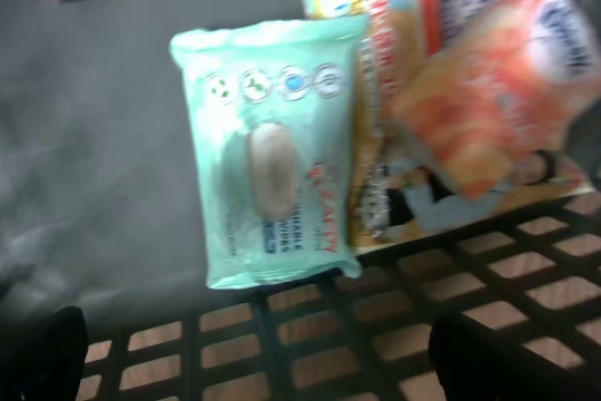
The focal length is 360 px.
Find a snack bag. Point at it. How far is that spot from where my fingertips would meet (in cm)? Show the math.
Where the fingertips would meet: pixel (252, 329), depth ≈ 9.5 cm
Snack bag: pixel (484, 110), depth ≈ 13.9 cm
Forward = object depth − fingertip depth = 13.9 − 9.5 = 4.4 cm
Right of the fingertips ≈ 8.9 cm
Down from the fingertips ≈ -6.9 cm
Total distance = √(forward² + right² + down²) = √(4.4² + 8.9² + (-6.9)²) = 12.1 cm
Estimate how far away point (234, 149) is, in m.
0.160
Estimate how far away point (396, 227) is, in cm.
18.2
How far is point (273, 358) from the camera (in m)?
0.151
